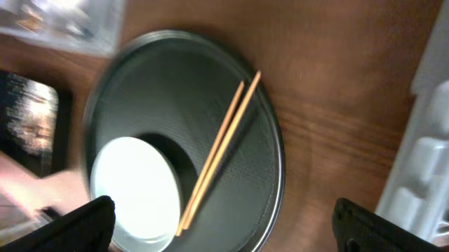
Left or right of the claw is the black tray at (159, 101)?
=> Left.
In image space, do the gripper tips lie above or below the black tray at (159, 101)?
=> Below.
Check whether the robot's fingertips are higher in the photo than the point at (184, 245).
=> Yes.
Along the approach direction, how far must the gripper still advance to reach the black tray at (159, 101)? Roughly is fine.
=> 10 inches.
